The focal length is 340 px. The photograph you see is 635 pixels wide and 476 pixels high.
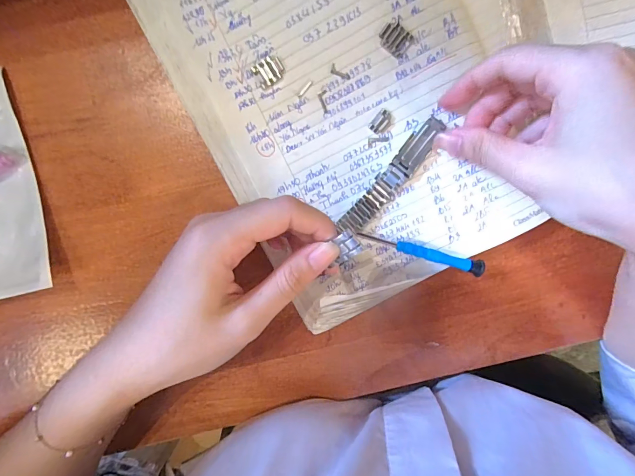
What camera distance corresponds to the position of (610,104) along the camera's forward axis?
128 millimetres

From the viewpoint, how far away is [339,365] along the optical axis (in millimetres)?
230

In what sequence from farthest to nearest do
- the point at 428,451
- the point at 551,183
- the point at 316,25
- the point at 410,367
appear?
the point at 410,367
the point at 316,25
the point at 428,451
the point at 551,183

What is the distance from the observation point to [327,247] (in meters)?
0.167

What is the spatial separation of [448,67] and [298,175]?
108 millimetres

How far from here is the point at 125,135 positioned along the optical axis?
21.2cm

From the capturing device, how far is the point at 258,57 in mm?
202

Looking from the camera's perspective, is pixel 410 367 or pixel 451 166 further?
pixel 410 367

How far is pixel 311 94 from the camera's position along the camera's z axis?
0.671 ft

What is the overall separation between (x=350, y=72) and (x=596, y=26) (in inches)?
5.82

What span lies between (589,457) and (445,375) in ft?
0.265

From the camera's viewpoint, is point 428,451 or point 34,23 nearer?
point 428,451

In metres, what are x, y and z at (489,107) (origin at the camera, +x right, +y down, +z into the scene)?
(0.095, -0.072, 0.186)

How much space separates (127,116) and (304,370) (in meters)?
0.199

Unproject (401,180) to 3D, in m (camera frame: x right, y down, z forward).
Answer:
(0.052, -0.036, 0.207)

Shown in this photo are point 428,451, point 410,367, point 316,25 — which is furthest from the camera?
point 410,367

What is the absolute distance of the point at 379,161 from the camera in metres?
0.210

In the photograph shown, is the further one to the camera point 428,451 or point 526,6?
point 526,6

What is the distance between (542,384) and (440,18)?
39.8cm

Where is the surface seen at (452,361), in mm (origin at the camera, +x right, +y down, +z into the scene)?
(93, 85, 233)

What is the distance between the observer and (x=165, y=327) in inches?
5.76

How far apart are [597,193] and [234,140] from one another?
0.602ft

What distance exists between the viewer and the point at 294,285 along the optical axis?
16.1 centimetres
